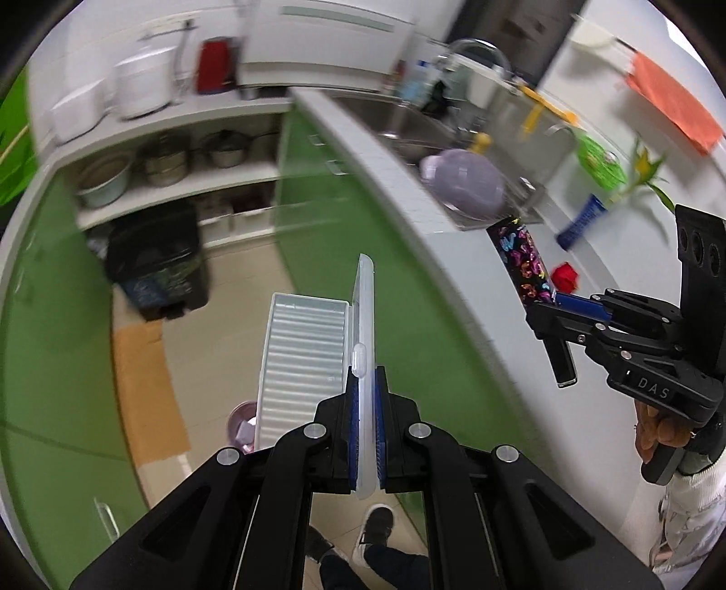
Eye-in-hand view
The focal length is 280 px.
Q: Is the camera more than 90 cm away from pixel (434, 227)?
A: No.
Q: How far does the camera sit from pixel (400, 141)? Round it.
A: Maybe 66 cm.
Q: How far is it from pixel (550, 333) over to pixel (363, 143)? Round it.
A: They're about 58 cm apart.
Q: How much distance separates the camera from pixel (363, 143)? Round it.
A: That's 56 cm.
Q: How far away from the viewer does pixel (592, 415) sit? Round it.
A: About 34 cm from the camera.
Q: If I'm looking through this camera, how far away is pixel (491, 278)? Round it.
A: Roughly 43 cm from the viewpoint.
